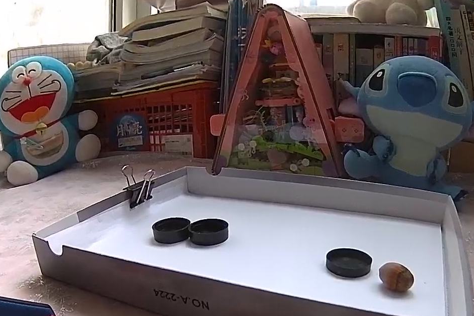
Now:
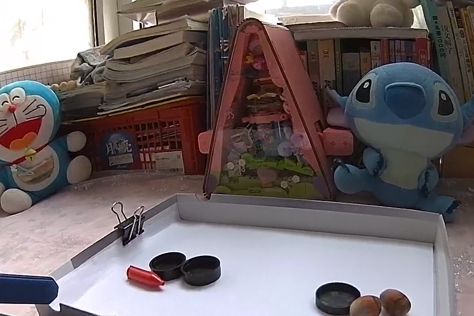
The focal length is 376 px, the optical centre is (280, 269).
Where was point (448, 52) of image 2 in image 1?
[459, 52]
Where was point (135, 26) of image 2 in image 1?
[154, 12]
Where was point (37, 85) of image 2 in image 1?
[54, 61]
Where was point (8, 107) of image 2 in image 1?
[24, 80]
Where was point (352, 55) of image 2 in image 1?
[366, 51]
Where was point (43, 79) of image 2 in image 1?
[60, 58]
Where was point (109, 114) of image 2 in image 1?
[122, 94]
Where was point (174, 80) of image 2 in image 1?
[190, 63]
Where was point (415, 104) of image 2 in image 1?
[427, 92]
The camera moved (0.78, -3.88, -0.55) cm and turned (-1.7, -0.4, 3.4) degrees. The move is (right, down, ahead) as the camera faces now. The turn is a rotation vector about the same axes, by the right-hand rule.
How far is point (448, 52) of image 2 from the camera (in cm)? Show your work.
In image 1: (459, 52)
Lens distortion: too large to triangulate
Estimated depth ≈ 46.9 cm
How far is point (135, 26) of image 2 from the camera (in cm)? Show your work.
In image 1: (154, 12)
Lens distortion: too large to triangulate
Estimated depth ≈ 76.9 cm
